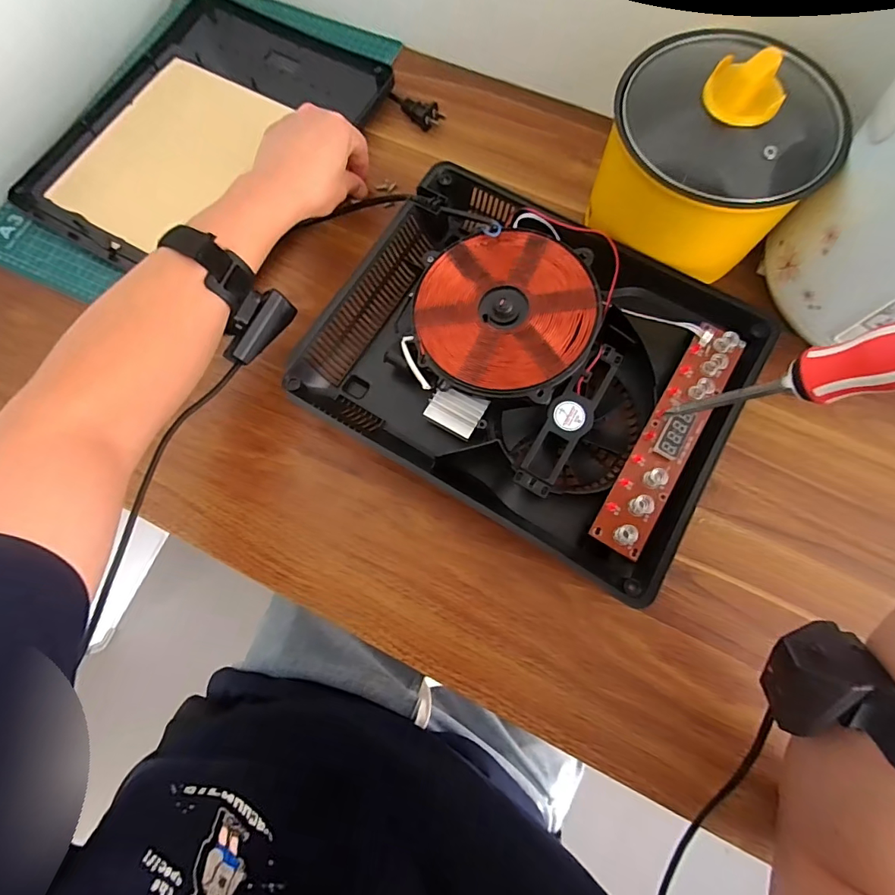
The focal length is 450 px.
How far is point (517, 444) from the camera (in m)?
0.367
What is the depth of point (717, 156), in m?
0.326
